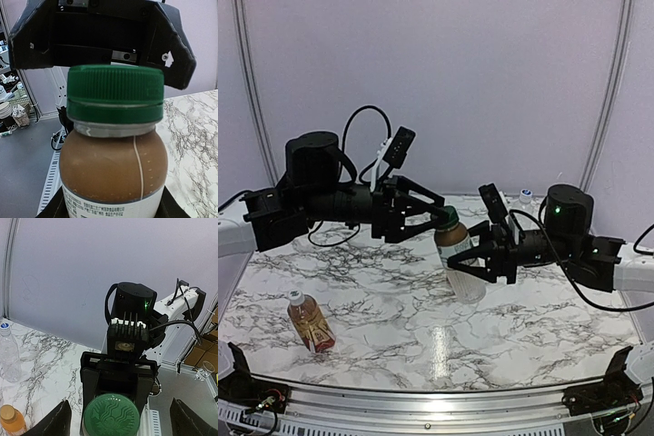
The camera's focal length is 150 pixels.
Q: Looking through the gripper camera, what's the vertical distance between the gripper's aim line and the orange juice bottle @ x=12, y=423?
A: 202 mm down in the tool frame.
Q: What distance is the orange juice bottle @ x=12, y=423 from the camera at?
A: It's 240 mm away.
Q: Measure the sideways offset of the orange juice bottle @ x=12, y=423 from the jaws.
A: Maybe 240 mm to the left.
